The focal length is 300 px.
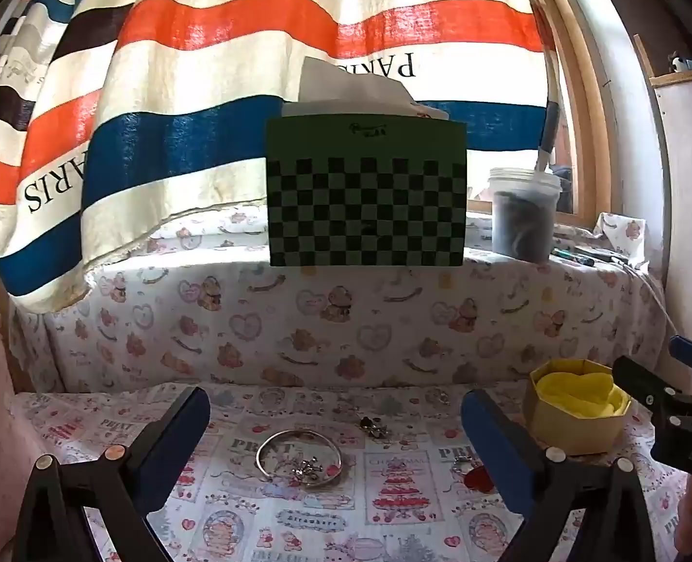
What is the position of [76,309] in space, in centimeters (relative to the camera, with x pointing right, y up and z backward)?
(-37.1, -3.1, -28.5)

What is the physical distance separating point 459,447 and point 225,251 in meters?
0.32

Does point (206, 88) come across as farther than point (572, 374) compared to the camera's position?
No

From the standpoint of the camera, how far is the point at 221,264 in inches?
11.02

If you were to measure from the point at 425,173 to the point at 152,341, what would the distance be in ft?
1.11

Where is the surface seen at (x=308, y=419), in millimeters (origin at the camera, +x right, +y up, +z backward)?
(-34, -127, -252)

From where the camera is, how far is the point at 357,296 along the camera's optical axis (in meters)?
0.28

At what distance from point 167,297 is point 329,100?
259 millimetres

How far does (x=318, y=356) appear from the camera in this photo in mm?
300

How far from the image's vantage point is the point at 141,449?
58 mm

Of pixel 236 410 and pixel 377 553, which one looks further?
pixel 236 410

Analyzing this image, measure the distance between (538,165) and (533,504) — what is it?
0.36 m

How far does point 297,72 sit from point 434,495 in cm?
40.1

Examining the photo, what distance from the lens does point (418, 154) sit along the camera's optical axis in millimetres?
229

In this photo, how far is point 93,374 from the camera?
0.984 ft

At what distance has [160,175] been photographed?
0.22 metres

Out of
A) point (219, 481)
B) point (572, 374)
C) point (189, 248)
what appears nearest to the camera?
point (219, 481)

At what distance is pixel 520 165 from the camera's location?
31.1 cm

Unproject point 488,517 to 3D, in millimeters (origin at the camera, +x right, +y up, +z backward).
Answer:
(100, -157, -137)

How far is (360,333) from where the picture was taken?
295mm

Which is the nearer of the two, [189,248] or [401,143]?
[401,143]

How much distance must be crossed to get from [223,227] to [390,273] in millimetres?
237

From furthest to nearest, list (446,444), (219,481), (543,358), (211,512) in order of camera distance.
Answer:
(543,358)
(446,444)
(219,481)
(211,512)
